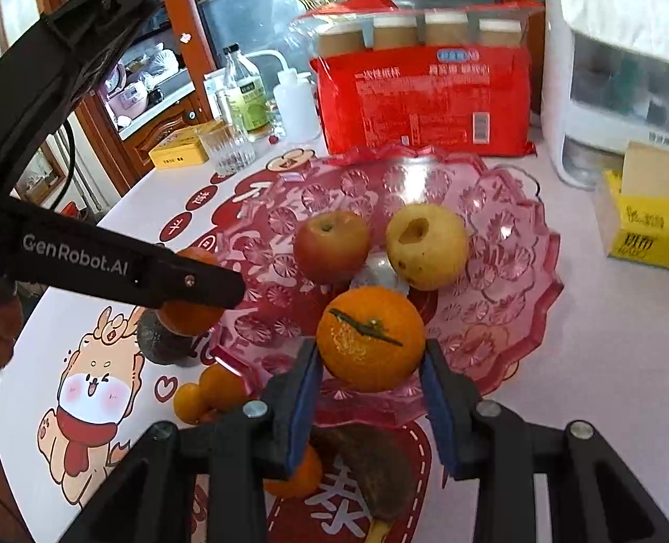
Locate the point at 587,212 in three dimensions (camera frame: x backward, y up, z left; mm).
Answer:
(-279, 66, -285)

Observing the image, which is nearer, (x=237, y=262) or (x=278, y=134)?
(x=237, y=262)

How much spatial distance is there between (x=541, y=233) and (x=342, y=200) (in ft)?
0.649

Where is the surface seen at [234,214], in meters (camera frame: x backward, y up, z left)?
(-0.422, 0.077, 0.138)

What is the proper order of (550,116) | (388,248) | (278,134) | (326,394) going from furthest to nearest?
(278,134)
(550,116)
(388,248)
(326,394)

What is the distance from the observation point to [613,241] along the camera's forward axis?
0.220 meters

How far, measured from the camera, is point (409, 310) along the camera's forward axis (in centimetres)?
10.9

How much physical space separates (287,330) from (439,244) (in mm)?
133

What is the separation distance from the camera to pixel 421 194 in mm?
306

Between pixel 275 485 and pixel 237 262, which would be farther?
pixel 237 262

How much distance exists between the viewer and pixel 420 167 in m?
0.303

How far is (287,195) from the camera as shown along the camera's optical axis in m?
0.316

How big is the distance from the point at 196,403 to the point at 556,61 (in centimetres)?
48.6

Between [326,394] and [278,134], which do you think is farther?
[278,134]

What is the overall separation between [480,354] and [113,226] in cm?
64.5

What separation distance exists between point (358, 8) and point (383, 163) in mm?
224

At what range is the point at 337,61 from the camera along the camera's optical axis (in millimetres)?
331

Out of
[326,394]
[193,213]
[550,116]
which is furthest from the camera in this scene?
[193,213]

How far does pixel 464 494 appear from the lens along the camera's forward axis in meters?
0.159

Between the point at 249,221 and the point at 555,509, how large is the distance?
0.974ft

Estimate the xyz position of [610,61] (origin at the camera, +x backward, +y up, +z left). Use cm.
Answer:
(-17.7, 21.2, -26.9)

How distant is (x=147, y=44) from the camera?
136.2 cm

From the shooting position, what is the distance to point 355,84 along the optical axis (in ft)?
1.140
